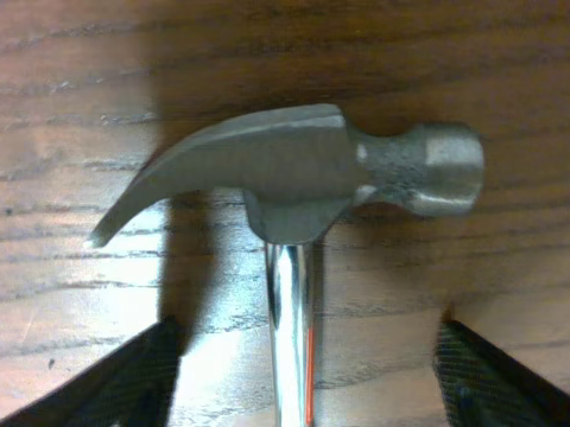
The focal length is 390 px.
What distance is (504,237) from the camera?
0.081 meters

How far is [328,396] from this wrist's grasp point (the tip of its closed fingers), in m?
0.021

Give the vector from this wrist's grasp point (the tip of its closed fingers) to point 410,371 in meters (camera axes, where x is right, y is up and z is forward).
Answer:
(0.028, -0.008, 0.006)

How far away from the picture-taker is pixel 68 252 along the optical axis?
88mm

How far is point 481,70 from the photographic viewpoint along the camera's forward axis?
0.219 feet

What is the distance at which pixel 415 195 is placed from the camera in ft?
0.204

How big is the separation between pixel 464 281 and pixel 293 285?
0.040m

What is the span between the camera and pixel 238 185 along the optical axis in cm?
6.5

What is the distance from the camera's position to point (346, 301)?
0.091m

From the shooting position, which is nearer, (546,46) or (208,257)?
(546,46)

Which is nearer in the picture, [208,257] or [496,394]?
[496,394]

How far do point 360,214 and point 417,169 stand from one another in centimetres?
2.2

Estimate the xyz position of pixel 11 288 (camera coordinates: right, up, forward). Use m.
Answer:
(-0.065, -0.018, 0.094)

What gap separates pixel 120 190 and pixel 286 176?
0.127 ft

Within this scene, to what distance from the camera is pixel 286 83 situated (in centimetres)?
7.0

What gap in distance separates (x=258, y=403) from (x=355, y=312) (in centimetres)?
4.2

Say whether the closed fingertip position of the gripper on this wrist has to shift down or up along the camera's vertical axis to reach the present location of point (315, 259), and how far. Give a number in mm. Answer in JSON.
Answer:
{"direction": "up", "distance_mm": 24}

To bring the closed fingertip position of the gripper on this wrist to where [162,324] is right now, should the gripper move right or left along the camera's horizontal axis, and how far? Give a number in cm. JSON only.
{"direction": "left", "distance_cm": 3.3}

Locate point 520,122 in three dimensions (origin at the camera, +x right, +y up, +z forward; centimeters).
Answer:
(4.5, 1.7, 7.0)

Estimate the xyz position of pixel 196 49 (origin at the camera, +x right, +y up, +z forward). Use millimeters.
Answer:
(-15, 29, 68)

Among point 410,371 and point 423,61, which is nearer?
point 423,61

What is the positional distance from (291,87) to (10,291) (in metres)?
0.082

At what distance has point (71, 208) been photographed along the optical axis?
0.274 ft

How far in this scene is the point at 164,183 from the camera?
0.066 meters

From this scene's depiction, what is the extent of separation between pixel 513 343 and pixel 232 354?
0.236 feet
